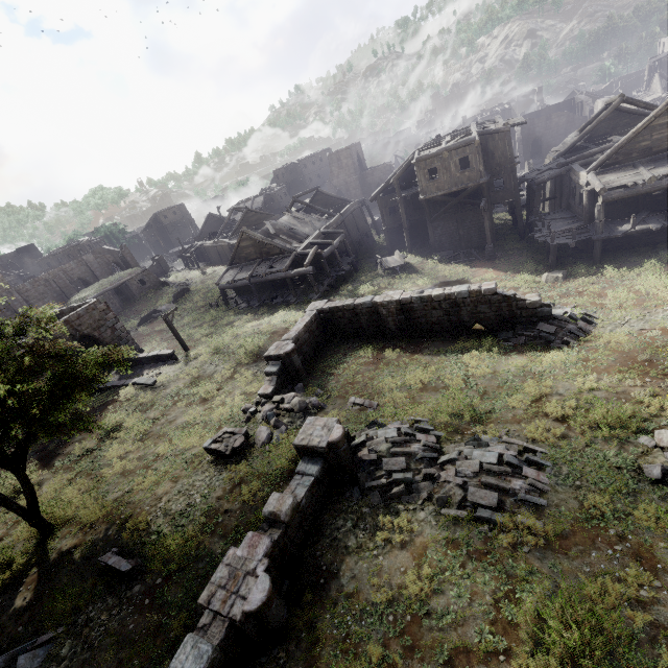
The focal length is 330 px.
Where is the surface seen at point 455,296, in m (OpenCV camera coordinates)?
(6.21, -1.89, 17.05)

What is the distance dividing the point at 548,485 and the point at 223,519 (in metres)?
9.96

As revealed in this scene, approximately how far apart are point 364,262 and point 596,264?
20.3 meters

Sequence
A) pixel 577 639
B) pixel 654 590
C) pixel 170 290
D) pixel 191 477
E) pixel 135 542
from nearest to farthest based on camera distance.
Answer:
1. pixel 577 639
2. pixel 654 590
3. pixel 135 542
4. pixel 191 477
5. pixel 170 290

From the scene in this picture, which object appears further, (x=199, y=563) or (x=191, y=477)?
(x=191, y=477)

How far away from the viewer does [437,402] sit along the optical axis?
43.4 ft

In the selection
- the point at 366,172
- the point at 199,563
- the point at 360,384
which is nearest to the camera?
the point at 199,563

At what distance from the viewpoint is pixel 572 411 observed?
424 inches

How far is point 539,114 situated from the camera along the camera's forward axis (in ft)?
189

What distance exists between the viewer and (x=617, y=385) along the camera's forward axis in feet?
37.4

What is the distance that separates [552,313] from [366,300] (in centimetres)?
928

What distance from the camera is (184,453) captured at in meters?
14.8

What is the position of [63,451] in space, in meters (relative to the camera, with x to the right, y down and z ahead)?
(-13.80, 5.98, 17.02)

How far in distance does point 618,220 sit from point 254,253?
27823 millimetres

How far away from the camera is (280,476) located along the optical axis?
12.3m

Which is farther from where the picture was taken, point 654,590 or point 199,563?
point 199,563

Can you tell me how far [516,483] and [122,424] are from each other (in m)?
18.3

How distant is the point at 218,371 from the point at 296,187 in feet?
196

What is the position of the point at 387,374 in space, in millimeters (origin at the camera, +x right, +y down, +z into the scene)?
(2628, 1964, 16328)

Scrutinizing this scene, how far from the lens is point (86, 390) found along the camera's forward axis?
11.9 meters

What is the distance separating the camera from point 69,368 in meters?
11.6

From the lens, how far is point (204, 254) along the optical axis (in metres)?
52.5

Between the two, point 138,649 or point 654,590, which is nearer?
point 654,590
